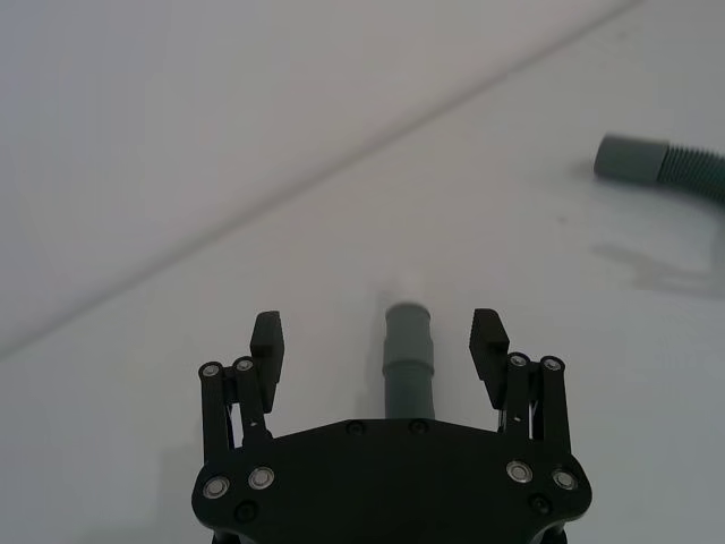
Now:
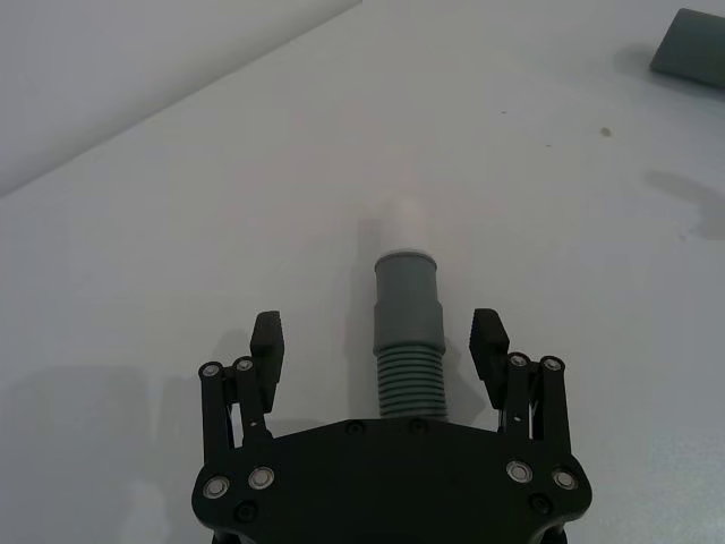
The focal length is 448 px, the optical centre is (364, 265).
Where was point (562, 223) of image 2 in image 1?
[528, 283]
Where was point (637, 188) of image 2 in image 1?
[588, 257]
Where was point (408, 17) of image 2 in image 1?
[417, 150]
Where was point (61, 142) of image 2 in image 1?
[178, 243]
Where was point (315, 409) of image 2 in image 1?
[339, 410]
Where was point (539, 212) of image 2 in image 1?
[511, 276]
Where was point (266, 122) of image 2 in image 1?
[314, 224]
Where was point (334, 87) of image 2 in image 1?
[363, 199]
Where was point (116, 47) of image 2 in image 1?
[218, 181]
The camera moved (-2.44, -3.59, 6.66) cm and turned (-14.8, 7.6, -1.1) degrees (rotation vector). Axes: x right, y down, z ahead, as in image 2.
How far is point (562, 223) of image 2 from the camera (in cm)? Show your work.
In image 1: (528, 283)
Lens distortion: small
Without the rotation = (528, 283) rotated by (14.8, -7.6, 1.1) degrees = (467, 170)
Parallax in x = 467 − 562 = -95 px
Pixels from centre = 467 − 364 = 103 px
Depth = (focal length × move right − pixels from centre × move ahead) ÷ parallax = (448 × (-2.44) − 103 × 6.66) ÷ (-95) = (-1093.12 − 685.98) ÷ (-95) = -1779.1 ÷ (-95) = 18.7 cm
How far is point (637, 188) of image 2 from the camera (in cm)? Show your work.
In image 1: (588, 257)
Lens distortion: small
Without the rotation = (588, 257) rotated by (14.8, -7.6, 1.1) degrees = (526, 145)
Parallax in x = 526 − 637 = -111 px
Pixels from centre = 526 − 364 = 162 px
Depth = (focal length × move right − pixels from centre × move ahead) ÷ parallax = (448 × (-2.44) − 162 × 6.66) ÷ (-111) = (-1093.12 − 1078.92) ÷ (-111) = -2172.04 ÷ (-111) = 19.6 cm
